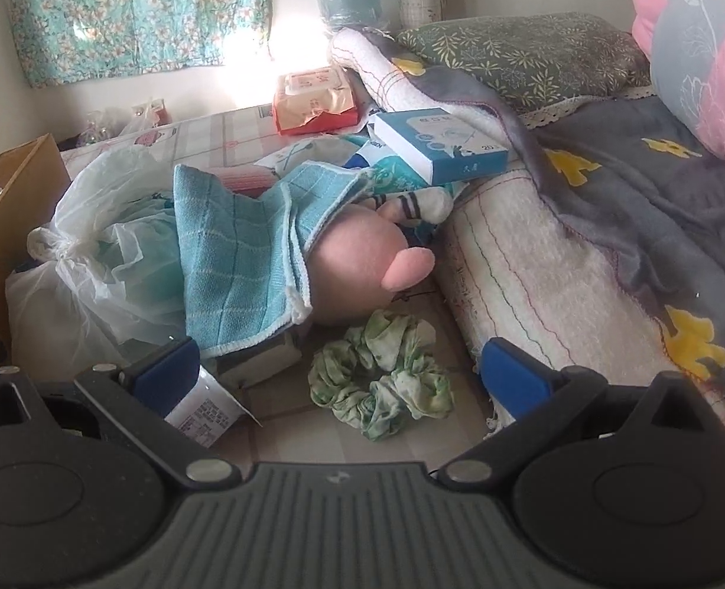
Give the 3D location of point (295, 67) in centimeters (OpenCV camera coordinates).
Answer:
(-29.8, -102.1, 180.6)

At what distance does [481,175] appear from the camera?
1.068 feet

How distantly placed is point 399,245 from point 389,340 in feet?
0.196

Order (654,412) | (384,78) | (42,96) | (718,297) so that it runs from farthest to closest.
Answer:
(42,96), (384,78), (718,297), (654,412)

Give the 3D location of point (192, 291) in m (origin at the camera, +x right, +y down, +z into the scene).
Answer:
(-0.108, 0.000, 0.270)

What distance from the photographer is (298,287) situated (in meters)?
0.258

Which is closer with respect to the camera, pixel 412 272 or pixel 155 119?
pixel 412 272

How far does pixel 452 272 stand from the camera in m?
0.322

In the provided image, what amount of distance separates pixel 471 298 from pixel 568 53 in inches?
18.87

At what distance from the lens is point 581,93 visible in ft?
1.603

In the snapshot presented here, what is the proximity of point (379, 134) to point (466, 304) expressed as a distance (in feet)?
0.591

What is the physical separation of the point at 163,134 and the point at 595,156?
633 millimetres

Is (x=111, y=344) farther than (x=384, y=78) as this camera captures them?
No

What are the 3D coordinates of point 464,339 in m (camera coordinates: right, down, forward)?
(0.070, 0.032, 0.300)

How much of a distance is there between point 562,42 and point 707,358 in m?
0.551

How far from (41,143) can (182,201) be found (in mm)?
276

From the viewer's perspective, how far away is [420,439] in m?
0.253

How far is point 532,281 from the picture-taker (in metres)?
0.273

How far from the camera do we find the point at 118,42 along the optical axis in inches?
59.20

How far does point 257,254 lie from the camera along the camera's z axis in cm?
30.3

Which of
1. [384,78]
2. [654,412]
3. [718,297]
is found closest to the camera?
[654,412]

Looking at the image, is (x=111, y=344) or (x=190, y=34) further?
(x=190, y=34)

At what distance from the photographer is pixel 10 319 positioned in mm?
263
